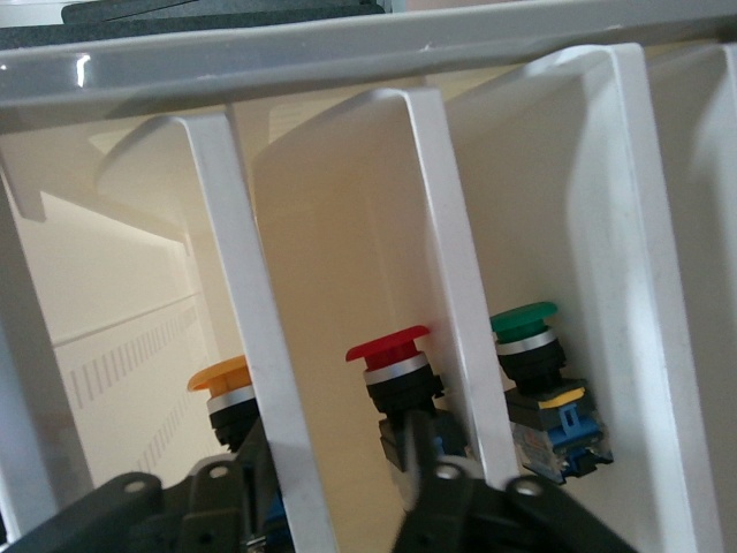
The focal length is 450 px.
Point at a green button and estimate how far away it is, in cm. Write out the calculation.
Position in the image: (521, 323)
Endpoints: (520, 306), (530, 337)
Span in pixels = sqrt((530 - 520)^2 + (337 - 306)^2) = 33 px
Physical span: about 1.5 cm
Depth = focal length * physical span / span in pixels = 450 * 1.5 / 33 = 20.5 cm
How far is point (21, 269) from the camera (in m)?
0.124
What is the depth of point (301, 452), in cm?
13.2
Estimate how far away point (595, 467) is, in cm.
19.8
